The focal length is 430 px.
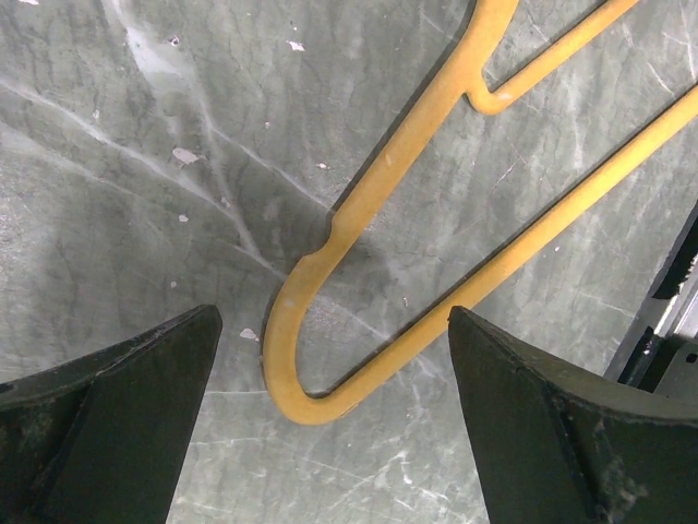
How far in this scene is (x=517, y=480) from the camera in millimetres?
95

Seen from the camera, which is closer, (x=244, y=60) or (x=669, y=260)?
(x=244, y=60)

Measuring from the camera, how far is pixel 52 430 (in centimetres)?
6.8

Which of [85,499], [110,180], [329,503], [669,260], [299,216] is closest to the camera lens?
[85,499]

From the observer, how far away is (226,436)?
6.78 inches

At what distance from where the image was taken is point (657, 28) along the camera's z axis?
180mm

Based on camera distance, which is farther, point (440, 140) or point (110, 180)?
point (440, 140)

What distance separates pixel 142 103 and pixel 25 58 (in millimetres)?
29

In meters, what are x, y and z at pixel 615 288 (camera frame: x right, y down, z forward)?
(0.144, 0.013, 0.228)

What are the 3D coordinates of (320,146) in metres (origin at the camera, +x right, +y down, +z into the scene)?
(-0.010, -0.041, 0.147)

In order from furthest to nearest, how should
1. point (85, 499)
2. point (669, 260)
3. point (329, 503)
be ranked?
point (669, 260), point (329, 503), point (85, 499)

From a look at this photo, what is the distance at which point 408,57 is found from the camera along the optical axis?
0.148 meters

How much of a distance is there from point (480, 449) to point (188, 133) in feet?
0.417

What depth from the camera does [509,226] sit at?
188 millimetres

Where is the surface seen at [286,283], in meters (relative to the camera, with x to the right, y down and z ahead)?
(-0.023, 0.007, 0.159)

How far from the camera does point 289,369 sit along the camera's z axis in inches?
6.70

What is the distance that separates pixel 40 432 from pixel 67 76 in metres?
0.098

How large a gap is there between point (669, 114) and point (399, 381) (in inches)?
6.94

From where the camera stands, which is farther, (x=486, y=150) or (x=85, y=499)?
(x=486, y=150)

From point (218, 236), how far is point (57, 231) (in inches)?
1.86

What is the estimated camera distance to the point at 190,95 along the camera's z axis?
12.8cm

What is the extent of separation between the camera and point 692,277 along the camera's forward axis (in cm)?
24.8

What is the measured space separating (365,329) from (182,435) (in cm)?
8.2
